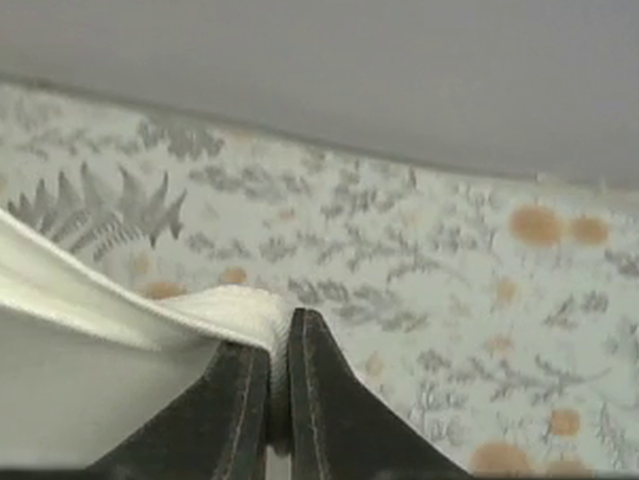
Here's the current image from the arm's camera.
From the camera, how far is the point at (444, 64), in metres? Return JSON.
=> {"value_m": 0.637}
closer one? the point at (461, 419) / the point at (478, 143)
Return JSON.
=> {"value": "point at (461, 419)"}
How far is it from the point at (444, 64) over to the point at (561, 334), in metres? Return JSON.
=> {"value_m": 0.218}
Determine whether the point at (468, 141) is positioned farther from the camera than the point at (631, 338). Return JSON.
=> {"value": true}
